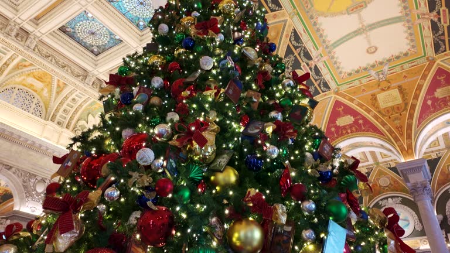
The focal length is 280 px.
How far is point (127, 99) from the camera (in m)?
1.857
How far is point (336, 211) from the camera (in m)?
1.356
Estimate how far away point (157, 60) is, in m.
2.059
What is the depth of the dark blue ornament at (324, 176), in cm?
170.8
